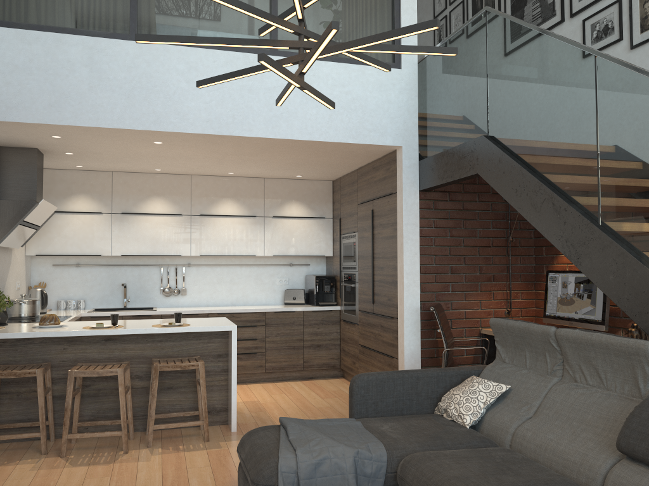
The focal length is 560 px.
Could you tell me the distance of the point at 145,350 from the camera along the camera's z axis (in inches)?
179

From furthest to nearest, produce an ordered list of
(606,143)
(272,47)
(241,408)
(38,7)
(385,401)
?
(241,408) > (38,7) > (385,401) > (606,143) > (272,47)

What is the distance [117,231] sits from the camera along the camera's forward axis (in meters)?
6.28

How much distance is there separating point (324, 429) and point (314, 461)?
1.31 ft

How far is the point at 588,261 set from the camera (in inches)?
121

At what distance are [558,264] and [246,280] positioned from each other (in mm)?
3641

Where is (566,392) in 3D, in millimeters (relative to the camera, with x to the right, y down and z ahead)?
(1272, 783, 2950)

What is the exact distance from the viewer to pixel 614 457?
95.6 inches

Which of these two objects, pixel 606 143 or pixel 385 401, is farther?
pixel 385 401

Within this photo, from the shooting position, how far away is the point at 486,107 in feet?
13.5

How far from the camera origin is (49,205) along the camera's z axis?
519 centimetres

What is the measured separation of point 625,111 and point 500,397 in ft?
5.70

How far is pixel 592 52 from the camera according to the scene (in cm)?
310

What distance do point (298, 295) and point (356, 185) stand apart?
1637 millimetres

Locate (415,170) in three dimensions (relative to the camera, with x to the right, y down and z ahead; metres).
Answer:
(0.82, -0.65, 5.06)

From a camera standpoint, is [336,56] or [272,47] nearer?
[272,47]

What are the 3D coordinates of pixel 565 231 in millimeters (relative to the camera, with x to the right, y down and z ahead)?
(1388, -64, 3234)

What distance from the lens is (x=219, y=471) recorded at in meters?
3.63

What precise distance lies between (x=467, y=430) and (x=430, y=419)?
286 mm

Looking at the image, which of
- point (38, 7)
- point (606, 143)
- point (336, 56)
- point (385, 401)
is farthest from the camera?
point (336, 56)

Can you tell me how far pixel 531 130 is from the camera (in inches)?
142

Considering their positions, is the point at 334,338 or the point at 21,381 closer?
the point at 21,381

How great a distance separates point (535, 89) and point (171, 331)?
3151mm
